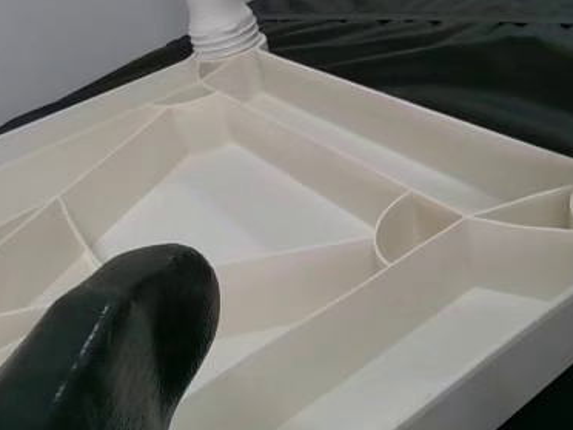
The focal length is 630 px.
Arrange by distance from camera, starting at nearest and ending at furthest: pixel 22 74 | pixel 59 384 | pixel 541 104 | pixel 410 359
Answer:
pixel 59 384, pixel 410 359, pixel 541 104, pixel 22 74

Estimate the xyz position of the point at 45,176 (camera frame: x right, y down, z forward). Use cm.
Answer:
(-14.8, -2.4, 40.2)

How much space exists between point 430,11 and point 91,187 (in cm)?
35.0

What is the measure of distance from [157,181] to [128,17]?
1.007 feet

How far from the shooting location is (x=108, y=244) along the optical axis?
34.6 cm

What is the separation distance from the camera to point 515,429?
0.193 meters

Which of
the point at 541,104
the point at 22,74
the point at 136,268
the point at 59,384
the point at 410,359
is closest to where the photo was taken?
the point at 59,384

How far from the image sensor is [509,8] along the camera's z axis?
0.511 metres

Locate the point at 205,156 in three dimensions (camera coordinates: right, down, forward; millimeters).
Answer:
(-52, -38, 413)

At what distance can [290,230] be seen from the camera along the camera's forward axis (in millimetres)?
314

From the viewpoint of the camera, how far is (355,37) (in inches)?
21.43

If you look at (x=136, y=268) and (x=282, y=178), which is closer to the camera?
(x=136, y=268)

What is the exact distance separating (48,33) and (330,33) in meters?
0.252

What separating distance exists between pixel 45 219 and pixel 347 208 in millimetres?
155

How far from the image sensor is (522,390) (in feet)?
0.638

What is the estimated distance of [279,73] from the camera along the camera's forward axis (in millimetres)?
436

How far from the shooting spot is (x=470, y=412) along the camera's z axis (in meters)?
0.185

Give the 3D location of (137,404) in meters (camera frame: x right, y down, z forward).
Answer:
(-0.017, 0.022, 0.076)

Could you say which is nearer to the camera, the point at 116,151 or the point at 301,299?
the point at 301,299

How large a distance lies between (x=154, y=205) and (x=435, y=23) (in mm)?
297

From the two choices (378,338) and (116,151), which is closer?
(378,338)

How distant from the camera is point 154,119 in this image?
40.2 cm
